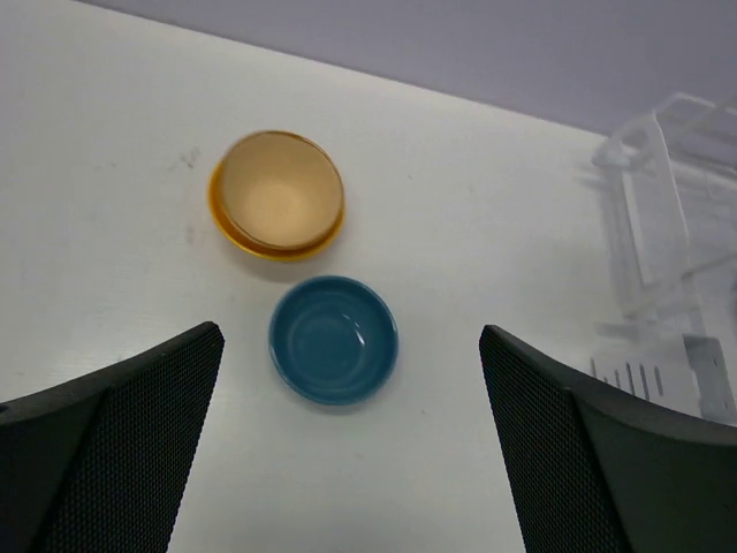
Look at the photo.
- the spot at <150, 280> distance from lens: 405 millimeters
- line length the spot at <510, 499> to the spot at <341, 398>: 199 millimeters
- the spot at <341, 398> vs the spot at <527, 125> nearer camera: the spot at <341, 398>
